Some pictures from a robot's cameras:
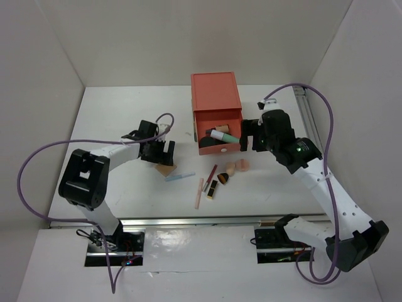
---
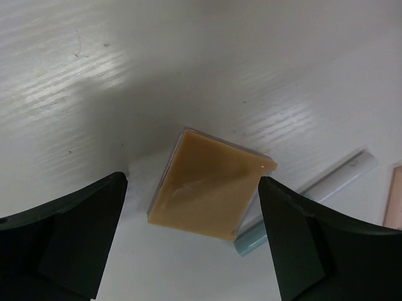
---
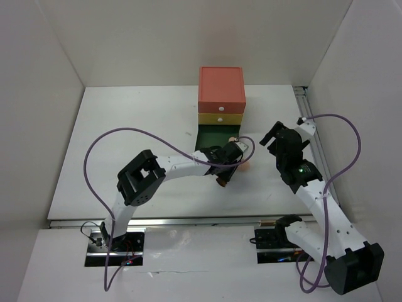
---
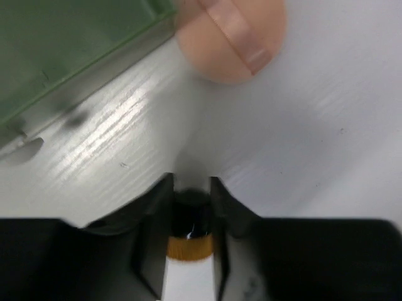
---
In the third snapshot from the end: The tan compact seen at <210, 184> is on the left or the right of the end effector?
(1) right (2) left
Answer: (1) right
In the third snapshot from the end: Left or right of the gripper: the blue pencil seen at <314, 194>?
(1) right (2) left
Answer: (1) right
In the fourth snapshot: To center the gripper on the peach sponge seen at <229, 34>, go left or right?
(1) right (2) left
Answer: (1) right
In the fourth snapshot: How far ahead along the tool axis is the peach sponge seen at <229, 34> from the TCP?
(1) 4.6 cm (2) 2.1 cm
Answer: (1) 4.6 cm
